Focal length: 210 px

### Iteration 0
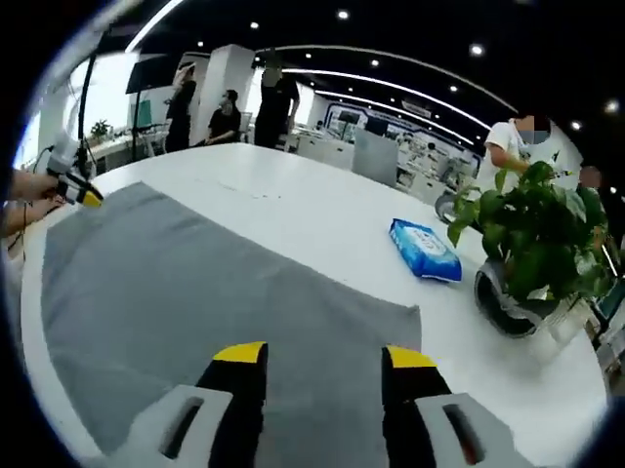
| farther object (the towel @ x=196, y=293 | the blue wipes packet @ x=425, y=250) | the blue wipes packet |
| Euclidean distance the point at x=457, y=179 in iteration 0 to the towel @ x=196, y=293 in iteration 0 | 345cm |

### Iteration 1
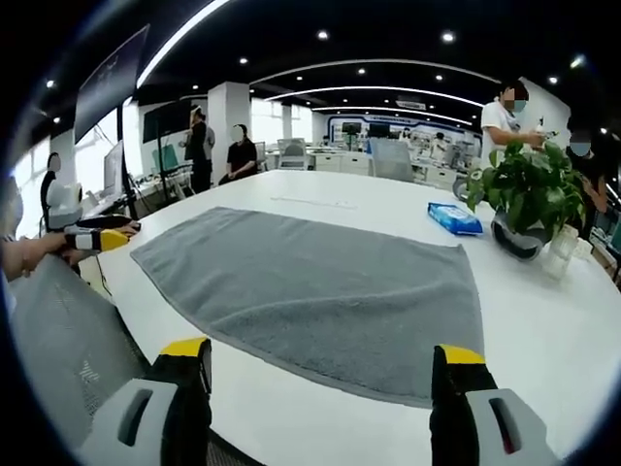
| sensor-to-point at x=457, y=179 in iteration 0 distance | 255cm |
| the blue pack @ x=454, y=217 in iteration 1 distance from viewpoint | 44cm |
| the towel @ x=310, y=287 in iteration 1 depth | 28cm |
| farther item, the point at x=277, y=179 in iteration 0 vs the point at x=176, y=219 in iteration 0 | the point at x=277, y=179 in iteration 0 |
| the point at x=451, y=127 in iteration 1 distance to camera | 447cm |
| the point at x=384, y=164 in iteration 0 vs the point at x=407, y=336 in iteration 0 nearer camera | the point at x=407, y=336 in iteration 0 |
